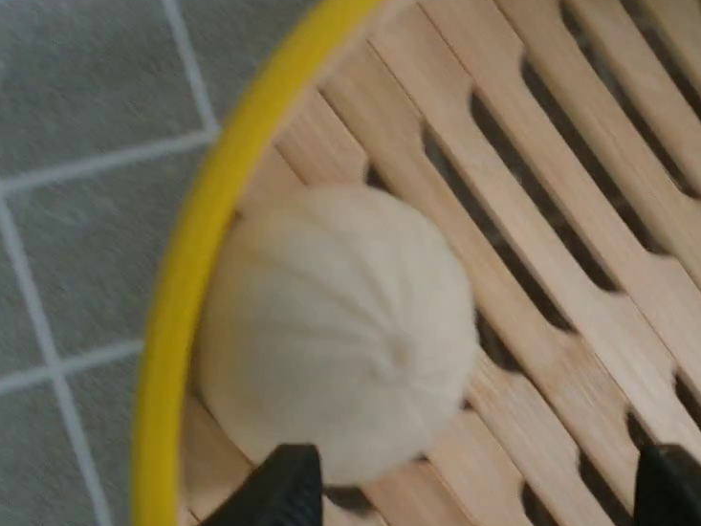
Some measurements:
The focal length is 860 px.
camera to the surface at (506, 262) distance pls about 19.1 cm
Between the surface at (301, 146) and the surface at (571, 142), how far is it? about 6.1 cm
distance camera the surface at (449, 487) about 18.4 cm
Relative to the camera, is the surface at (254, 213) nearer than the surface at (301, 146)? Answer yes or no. yes
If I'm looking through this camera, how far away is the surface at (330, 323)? about 14.5 cm
